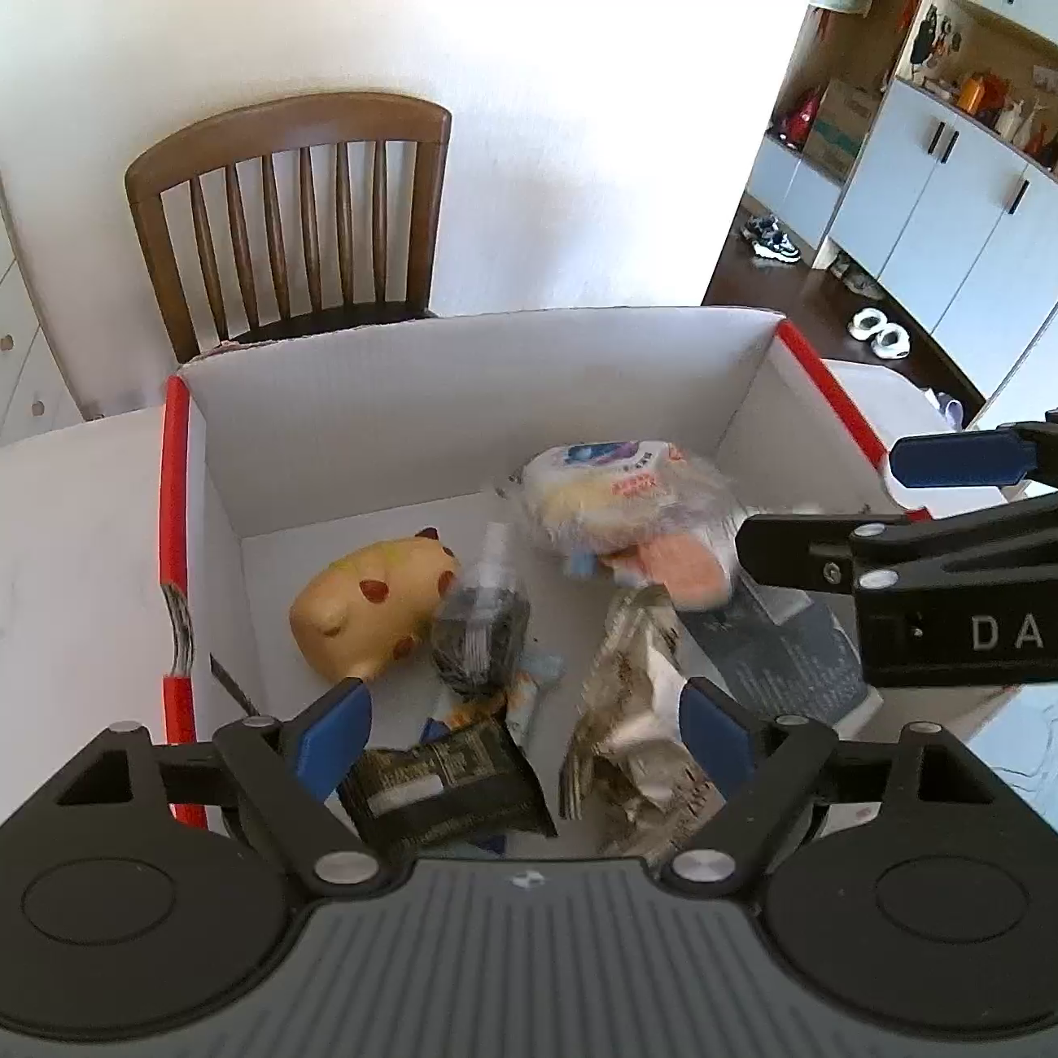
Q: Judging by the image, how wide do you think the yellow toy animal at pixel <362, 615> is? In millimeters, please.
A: About 45 millimeters.
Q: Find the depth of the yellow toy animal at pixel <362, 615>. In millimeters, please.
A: It's roughly 216 millimeters from the lens.
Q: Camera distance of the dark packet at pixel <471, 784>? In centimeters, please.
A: The depth is 19 centimeters.
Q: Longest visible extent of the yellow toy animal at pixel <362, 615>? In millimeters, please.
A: It's about 72 millimeters long.
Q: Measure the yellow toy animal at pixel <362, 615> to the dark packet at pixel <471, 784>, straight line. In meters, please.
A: My estimate is 0.07 meters.
